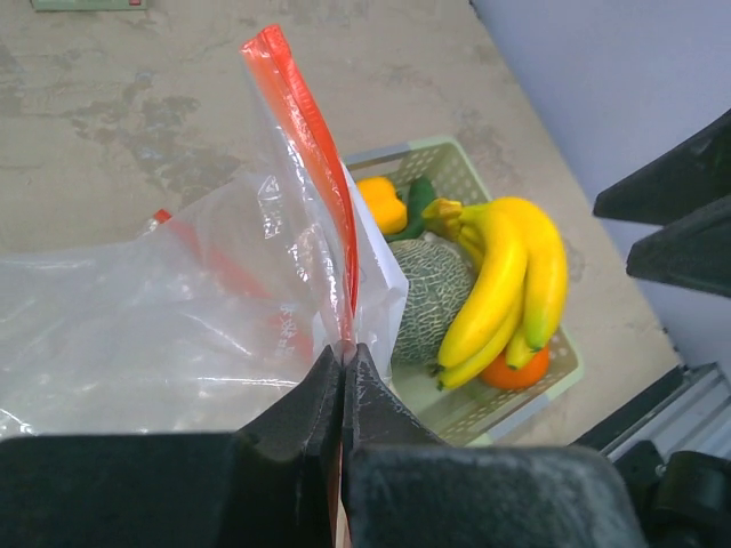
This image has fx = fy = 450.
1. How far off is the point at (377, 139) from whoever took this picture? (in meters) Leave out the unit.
0.570
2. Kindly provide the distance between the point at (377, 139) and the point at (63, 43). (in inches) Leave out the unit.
14.0
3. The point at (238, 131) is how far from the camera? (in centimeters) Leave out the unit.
50.0
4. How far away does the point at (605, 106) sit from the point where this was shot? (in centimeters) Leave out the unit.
65.9
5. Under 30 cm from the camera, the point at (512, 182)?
No.
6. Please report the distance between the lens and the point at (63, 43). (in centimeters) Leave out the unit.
46.2
